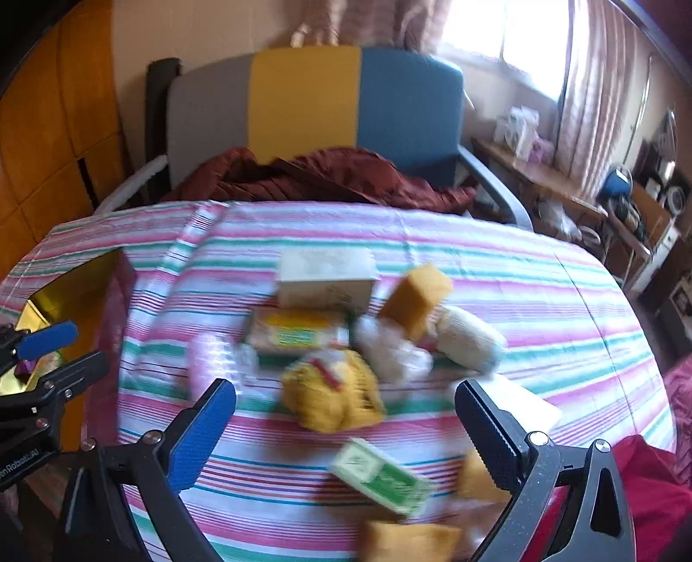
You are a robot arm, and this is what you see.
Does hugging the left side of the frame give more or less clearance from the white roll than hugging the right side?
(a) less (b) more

b

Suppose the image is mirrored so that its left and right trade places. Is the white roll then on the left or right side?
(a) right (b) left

b

